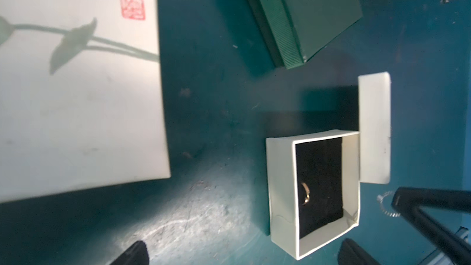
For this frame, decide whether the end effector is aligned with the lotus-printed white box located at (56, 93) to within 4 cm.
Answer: No.
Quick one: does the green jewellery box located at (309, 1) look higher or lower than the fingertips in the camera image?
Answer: Higher.
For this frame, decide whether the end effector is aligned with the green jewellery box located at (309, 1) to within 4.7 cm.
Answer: No.
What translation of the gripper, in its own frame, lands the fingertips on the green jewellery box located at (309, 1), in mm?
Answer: Right 45 mm, then up 99 mm, then forward 95 mm.
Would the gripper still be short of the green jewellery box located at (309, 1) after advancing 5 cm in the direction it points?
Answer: Yes.
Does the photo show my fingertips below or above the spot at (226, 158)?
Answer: Below.
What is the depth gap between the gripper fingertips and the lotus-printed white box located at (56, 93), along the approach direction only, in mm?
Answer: Around 9 mm.
